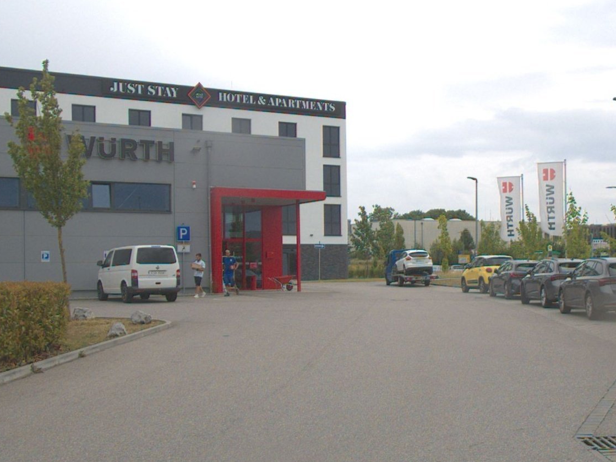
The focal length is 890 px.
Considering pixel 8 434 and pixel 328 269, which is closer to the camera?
pixel 8 434

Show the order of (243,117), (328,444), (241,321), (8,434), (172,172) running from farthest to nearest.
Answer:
(243,117)
(172,172)
(241,321)
(8,434)
(328,444)

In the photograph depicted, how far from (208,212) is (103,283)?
6.10 metres

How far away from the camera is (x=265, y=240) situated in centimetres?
4467

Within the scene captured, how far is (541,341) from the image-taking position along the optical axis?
1576 cm

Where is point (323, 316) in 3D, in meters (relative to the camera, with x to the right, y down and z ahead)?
(0.44, 2.21, 24.18)

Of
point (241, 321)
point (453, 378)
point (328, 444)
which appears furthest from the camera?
point (241, 321)

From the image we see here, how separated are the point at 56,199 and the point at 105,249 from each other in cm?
1590

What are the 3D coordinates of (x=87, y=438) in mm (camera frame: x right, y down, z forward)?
(-1867, 1687, 7734)

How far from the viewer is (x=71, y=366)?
43.3 ft

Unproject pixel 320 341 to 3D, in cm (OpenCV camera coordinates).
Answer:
(22, 196, 1660)

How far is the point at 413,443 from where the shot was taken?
731cm

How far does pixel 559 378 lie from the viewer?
11043mm

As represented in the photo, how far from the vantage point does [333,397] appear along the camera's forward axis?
32.1 ft

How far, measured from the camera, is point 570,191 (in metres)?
45.3

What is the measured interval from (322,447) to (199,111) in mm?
65000

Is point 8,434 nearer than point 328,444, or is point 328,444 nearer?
point 328,444

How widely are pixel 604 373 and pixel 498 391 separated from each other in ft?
7.50

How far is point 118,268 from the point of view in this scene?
33225 millimetres

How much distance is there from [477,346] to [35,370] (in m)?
7.11

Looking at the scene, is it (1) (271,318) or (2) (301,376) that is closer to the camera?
(2) (301,376)

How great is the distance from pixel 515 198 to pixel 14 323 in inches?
1825

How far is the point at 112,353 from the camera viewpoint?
14994 mm
